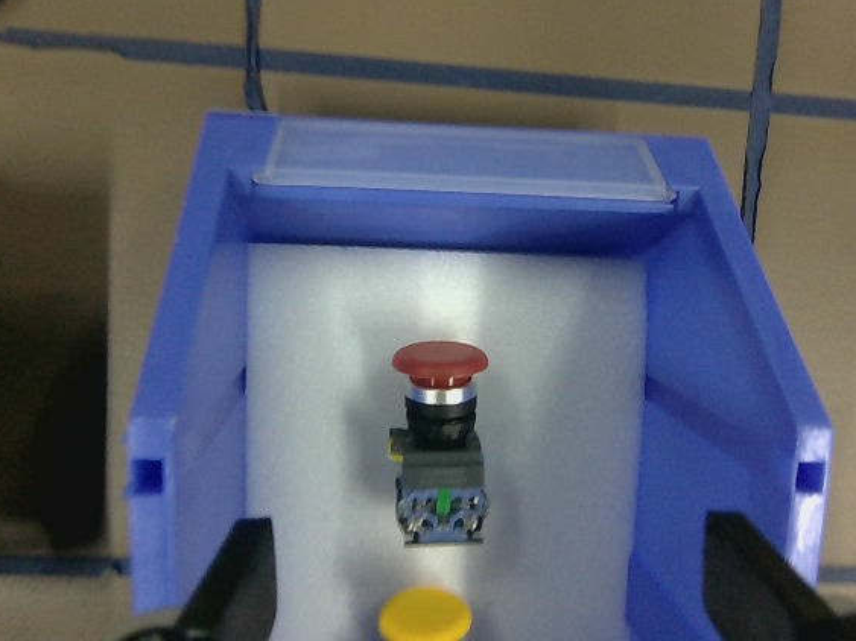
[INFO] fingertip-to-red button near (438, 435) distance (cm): 11.6
